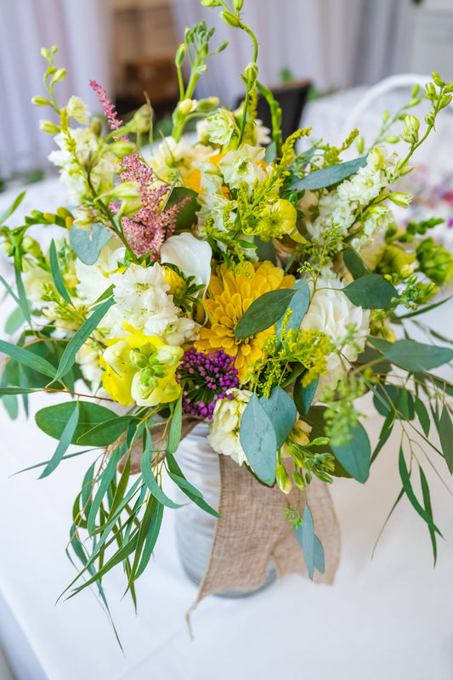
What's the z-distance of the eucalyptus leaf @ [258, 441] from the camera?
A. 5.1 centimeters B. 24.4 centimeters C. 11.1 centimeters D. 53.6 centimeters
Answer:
D
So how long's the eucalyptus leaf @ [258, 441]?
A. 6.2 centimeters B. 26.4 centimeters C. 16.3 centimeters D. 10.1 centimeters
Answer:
A
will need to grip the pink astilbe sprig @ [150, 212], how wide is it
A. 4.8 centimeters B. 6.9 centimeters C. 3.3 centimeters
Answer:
A
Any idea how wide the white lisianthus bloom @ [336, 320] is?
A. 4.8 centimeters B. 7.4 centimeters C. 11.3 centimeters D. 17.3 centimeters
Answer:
A
